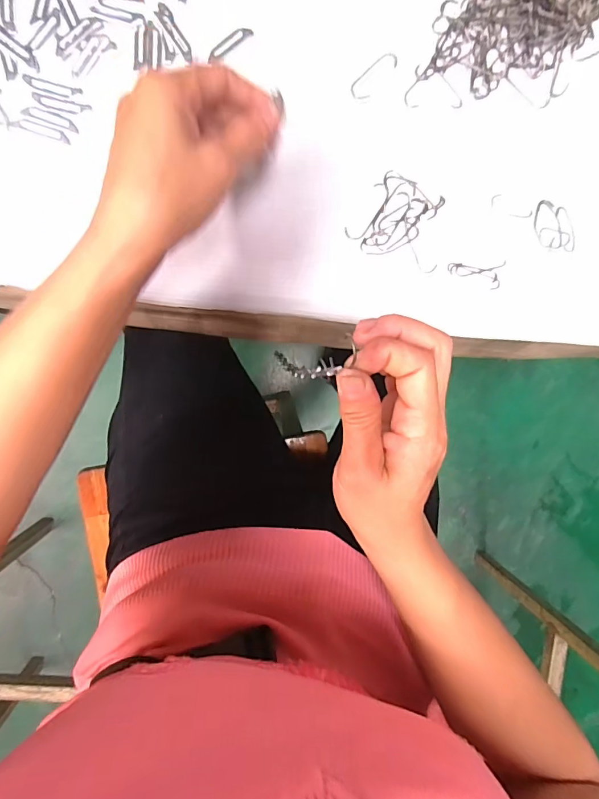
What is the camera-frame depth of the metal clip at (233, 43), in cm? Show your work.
Edge pixels: (208, 62), (249, 28)
Physical span across the line of sight ≈ 3.9 cm
Span in the image = √((249 - 208)² + (62 - 28)²) = 53 px
Focal length ≈ 430 px
Depth = focal length · physical span / span in the image = 430 · 3.9 / 53 = 31.6 cm
